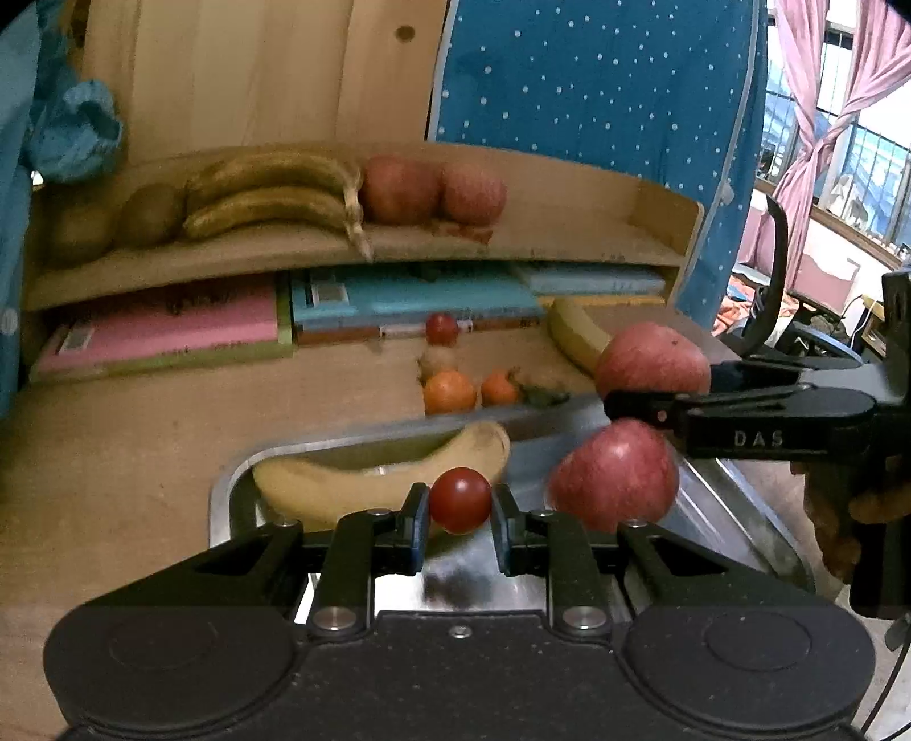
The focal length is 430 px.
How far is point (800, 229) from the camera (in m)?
1.687
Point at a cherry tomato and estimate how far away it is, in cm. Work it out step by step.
Location: (460, 499)
Opposite edges: (460, 467), (460, 534)
Size in pixels = 534 − 467 = 67 px
True size ≈ 2.4 cm
Depth = focal length × true size / size in pixels = 430 × 2.4 / 67 = 15.4 cm
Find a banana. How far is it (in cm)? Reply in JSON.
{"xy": [353, 482], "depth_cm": 17.9}
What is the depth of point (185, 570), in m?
0.066
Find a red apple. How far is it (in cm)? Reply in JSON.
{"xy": [618, 473], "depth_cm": 15.9}
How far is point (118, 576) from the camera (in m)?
0.137
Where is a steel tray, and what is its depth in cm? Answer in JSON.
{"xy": [228, 491], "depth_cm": 17.8}
